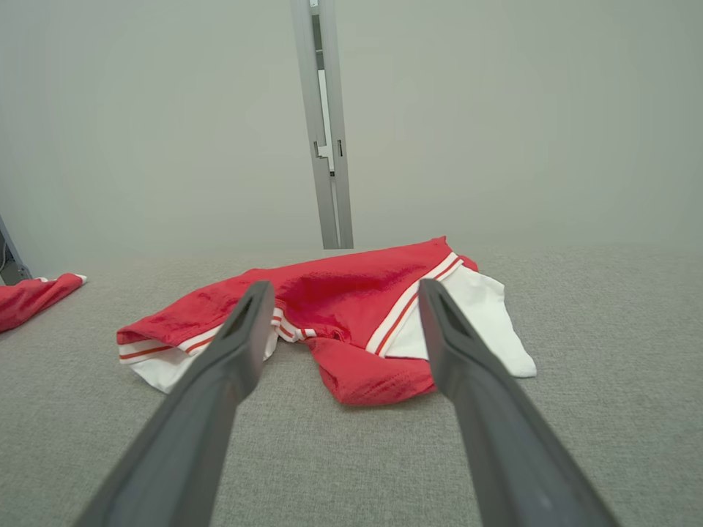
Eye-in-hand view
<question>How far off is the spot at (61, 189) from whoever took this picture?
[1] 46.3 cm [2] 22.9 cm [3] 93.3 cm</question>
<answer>3</answer>
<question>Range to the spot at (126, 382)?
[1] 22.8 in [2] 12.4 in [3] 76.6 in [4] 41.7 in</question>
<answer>2</answer>
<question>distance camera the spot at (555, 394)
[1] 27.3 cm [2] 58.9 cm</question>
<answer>1</answer>
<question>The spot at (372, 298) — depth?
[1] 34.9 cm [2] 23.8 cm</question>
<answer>1</answer>
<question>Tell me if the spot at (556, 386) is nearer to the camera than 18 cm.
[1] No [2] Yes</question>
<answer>1</answer>
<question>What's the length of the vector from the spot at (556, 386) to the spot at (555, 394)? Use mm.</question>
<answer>9 mm</answer>
